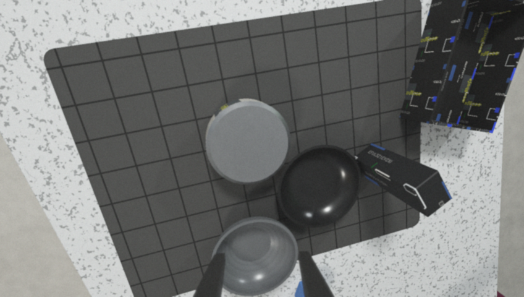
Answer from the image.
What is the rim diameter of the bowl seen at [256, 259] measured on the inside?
9 cm.
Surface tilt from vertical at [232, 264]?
56 deg.
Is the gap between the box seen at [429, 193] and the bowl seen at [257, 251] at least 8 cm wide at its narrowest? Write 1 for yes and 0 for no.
1
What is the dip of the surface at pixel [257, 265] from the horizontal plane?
31 deg.
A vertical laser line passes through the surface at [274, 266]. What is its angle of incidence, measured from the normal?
43 deg.
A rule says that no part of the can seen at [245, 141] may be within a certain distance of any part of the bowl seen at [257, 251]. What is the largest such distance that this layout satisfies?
4 cm.
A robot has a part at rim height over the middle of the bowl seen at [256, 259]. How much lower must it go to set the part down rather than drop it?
3 cm.
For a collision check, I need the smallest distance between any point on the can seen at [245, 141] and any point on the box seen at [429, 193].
9 cm.
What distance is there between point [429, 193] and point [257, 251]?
20 cm.
